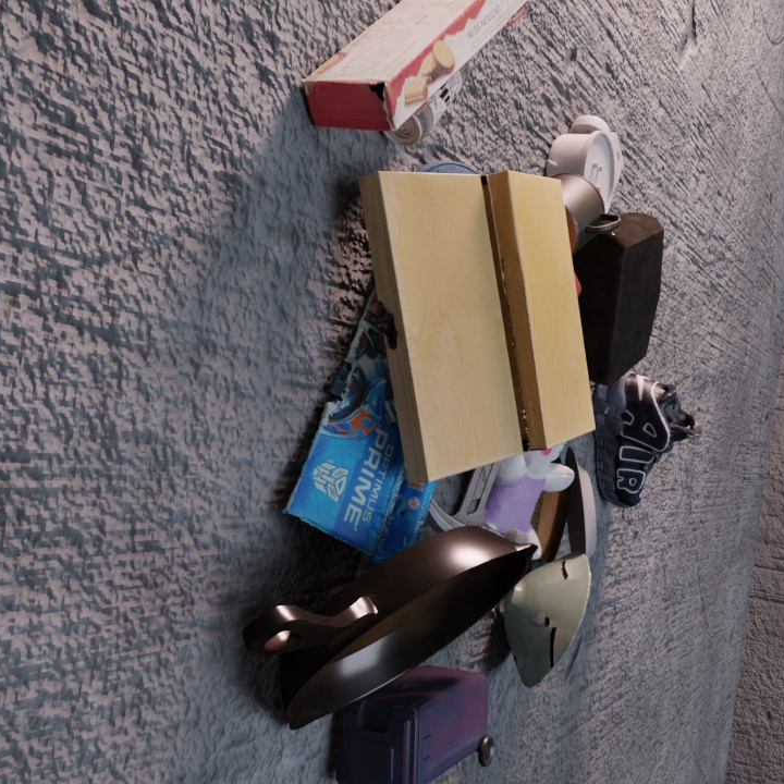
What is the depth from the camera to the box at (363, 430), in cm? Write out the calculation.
Opposite edges: (374, 295), (291, 515)
Physical size parallel to the image plane ≈ 20.3 cm
Size in pixels = √((374 − 291)² + (515 − 295)²) = 235 px
Focal length ≈ 1000 px
Depth = focal length × physical size ÷ size in pixels = 1000 × 20.3 ÷ 235 = 86.4 cm
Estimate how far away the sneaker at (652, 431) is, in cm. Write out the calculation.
Opposite edges: (632, 372), (632, 507)
Physical size parallel to the image plane ≈ 19.7 cm
Size in pixels = 507 − 372 = 135 px
Depth = focal length × physical size ÷ size in pixels = 1000 × 19.7 ÷ 135 = 145.9 cm
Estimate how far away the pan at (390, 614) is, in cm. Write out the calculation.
Opposite edges: (280, 675), (535, 549)
Physical size parallel to the image plane ≈ 21.4 cm
Size in pixels = √((535 − 280)² + (675 − 549)²) = 284 px
Depth = focal length × physical size ÷ size in pixels = 1000 × 21.4 ÷ 284 = 75.4 cm
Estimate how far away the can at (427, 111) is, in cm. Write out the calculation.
Opposite edges: (389, 139), (463, 76)
Physical size parallel to the image plane ≈ 8.3 cm
Size in pixels = √((463 − 389)² + (139 − 76)²) = 97 px
Depth = focal length × physical size ÷ size in pixels = 1000 × 8.3 ÷ 97 = 85.6 cm
